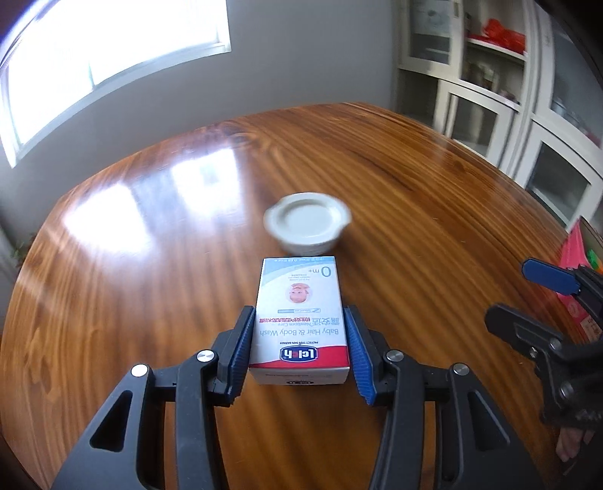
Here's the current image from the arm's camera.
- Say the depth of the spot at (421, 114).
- About 1.228 meters from the camera.
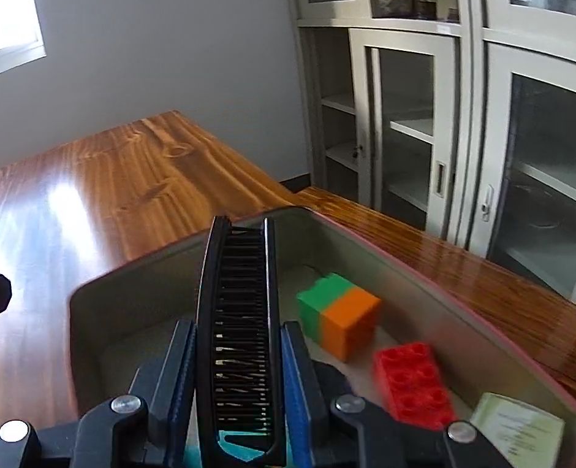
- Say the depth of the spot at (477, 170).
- About 0.892 meters from the camera.
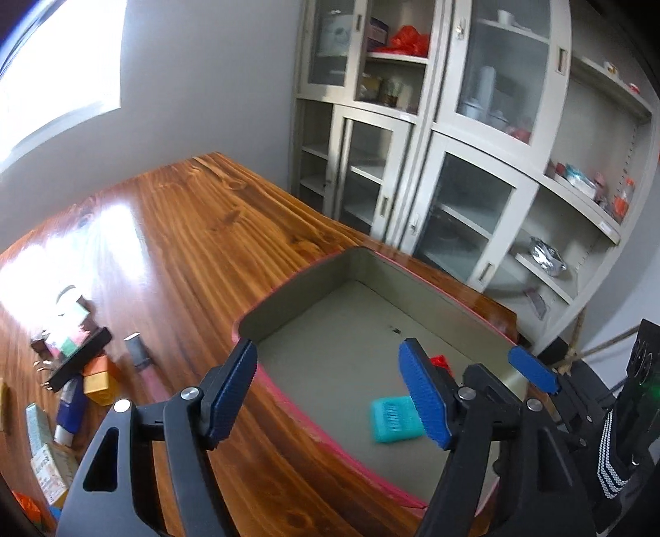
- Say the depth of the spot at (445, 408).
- About 0.067 meters from the camera.
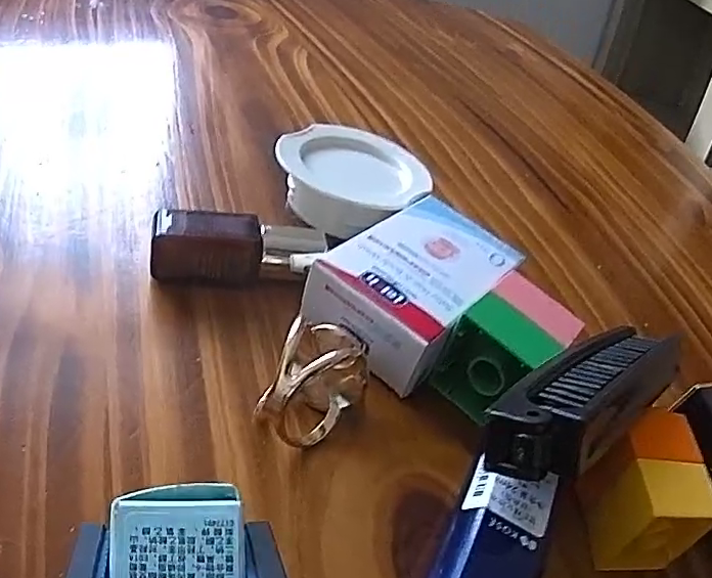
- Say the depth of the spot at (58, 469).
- About 0.143 meters from the camera.
